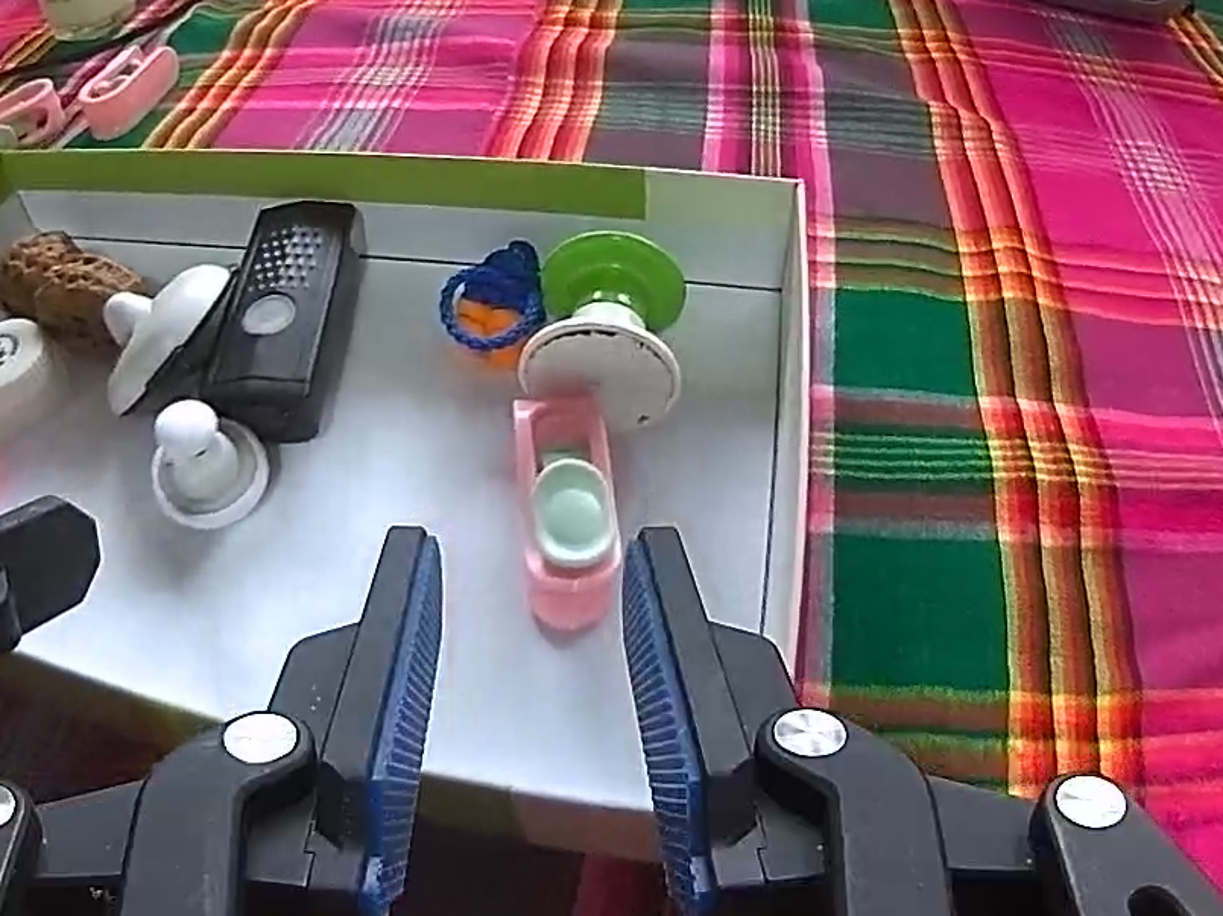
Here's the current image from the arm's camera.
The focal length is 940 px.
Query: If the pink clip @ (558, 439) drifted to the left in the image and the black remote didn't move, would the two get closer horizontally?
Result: yes
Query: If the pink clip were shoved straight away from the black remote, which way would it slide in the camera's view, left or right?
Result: right
